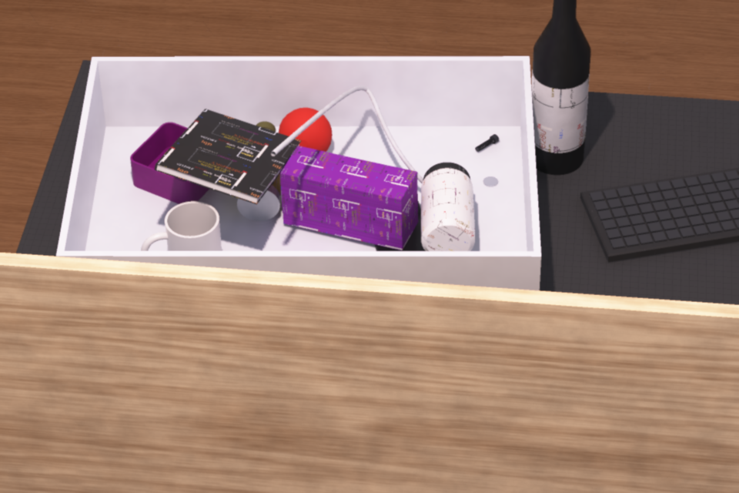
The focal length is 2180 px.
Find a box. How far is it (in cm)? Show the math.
Pixel: (349, 197)
Edge pixels: (281, 183), (417, 212)
Size in pixels = sqrt((417 - 281)**2 + (212 - 183)**2) = 139 px
Real size ~ 18.3 cm
Depth = focal length * real size / size in pixels = 2180 * 18.3 / 139 = 287.0 cm
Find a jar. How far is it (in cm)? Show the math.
Pixel: (447, 209)
Edge pixels: (421, 206), (473, 206)
Size in pixels = 473 - 421 = 52 px
Real size ~ 6.8 cm
Depth = focal length * real size / size in pixels = 2180 * 6.8 / 52 = 285.1 cm
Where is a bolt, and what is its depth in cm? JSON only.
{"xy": [487, 142], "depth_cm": 301.2}
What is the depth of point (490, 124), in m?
3.049
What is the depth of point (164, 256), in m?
2.696
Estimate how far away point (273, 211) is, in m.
2.899
